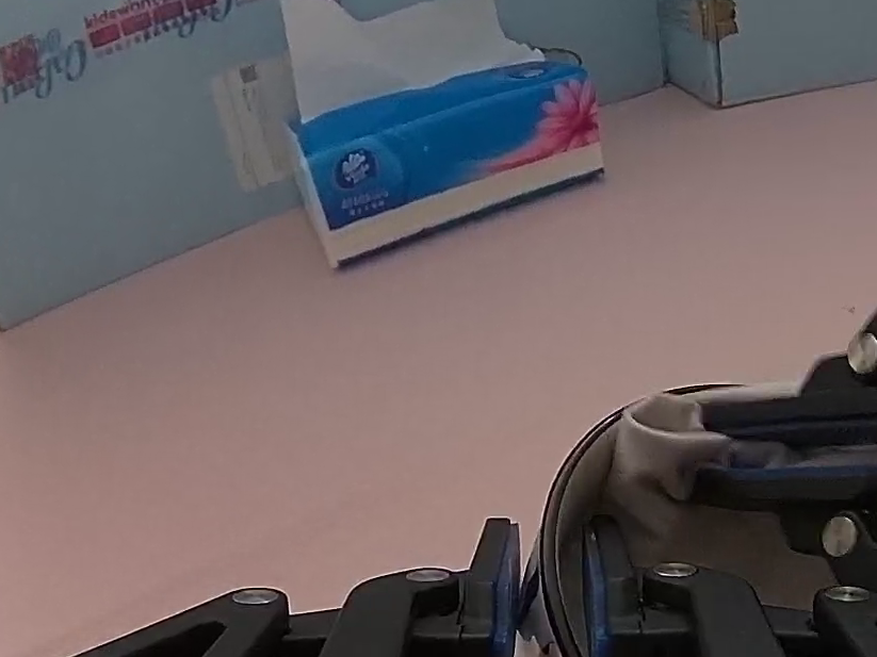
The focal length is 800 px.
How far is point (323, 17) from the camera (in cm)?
38.0
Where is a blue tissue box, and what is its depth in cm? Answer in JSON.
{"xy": [401, 165], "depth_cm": 37.1}
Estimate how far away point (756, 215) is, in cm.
37.6
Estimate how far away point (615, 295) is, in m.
0.336
